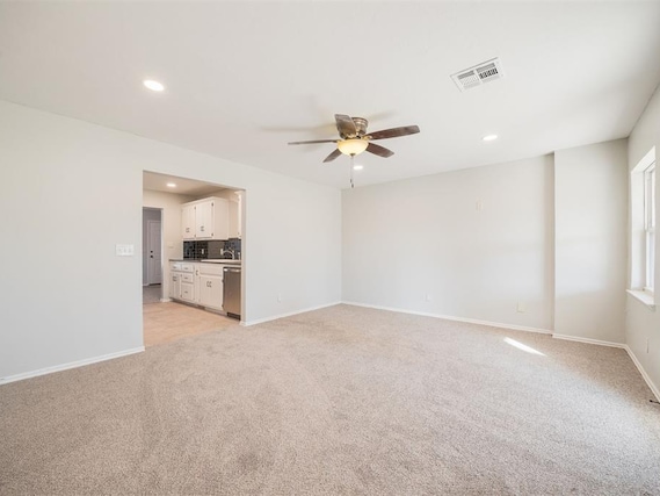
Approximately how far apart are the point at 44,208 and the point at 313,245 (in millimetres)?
3693

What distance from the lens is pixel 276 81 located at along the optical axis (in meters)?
2.00

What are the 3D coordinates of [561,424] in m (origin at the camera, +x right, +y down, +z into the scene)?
(1.51, 1.15, 1.85)

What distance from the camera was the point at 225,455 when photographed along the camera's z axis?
148 centimetres

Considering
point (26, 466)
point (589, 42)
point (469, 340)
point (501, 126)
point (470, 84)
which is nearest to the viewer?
point (26, 466)

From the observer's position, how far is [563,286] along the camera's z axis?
3.58 m

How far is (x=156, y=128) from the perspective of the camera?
8.96ft

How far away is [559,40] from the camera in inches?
66.7

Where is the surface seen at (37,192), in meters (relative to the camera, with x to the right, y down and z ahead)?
(-2.65, -0.50, 2.33)

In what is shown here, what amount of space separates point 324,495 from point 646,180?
4.27 meters

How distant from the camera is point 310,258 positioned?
5.17m

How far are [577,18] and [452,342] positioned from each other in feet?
10.0

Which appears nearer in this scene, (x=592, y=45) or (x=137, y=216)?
(x=592, y=45)

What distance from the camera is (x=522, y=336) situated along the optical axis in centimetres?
367

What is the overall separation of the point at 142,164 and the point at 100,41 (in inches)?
63.3

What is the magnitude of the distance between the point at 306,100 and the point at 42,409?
3.04m

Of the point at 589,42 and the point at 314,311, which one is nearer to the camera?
the point at 589,42

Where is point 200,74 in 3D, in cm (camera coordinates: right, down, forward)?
(-94, -124, 191)

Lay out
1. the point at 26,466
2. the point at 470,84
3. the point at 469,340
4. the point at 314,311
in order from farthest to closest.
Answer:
the point at 314,311
the point at 469,340
the point at 470,84
the point at 26,466

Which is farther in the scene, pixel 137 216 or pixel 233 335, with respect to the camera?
pixel 233 335

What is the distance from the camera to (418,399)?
212cm

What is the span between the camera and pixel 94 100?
220 cm

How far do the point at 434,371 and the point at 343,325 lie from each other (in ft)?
5.48
